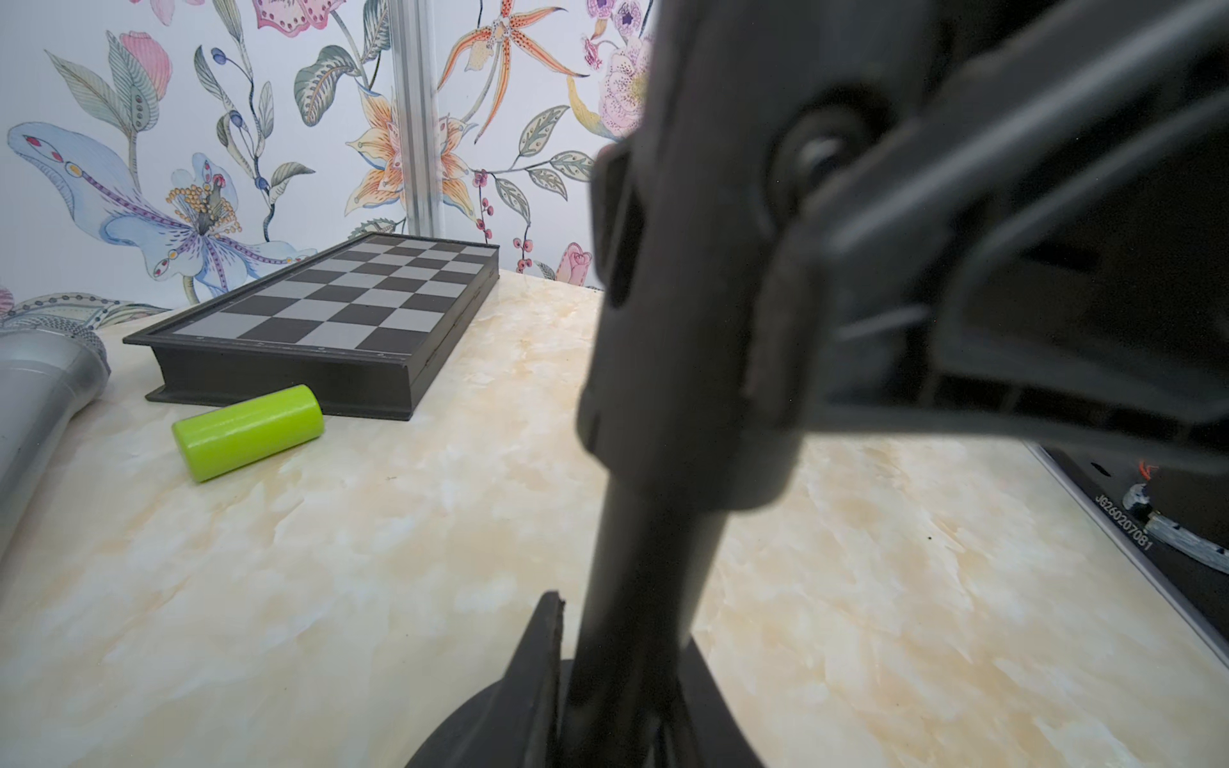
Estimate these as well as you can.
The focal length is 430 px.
### To pick up the green cylinder, how wide is it across in centimeters? Round it. Write numbers in words.
three centimetres

### how far away is the closed chessboard case from the camera in this shot
Answer in centimeters. Round it. Write numbers in words.
thirty-two centimetres

